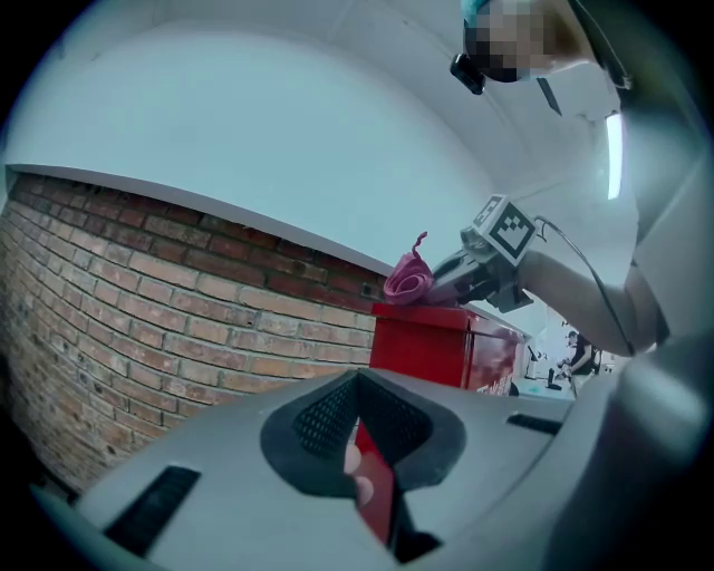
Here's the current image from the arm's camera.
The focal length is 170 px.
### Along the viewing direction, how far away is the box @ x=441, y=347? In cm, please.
Around 19.7 centimetres.

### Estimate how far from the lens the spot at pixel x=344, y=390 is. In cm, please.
Around 9.0 centimetres.

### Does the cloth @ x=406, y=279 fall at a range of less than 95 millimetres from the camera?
nope

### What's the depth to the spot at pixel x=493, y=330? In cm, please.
Close to 20.5 centimetres.

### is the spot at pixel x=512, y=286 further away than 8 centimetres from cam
yep

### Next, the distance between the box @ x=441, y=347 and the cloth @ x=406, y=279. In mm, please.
~102 millimetres

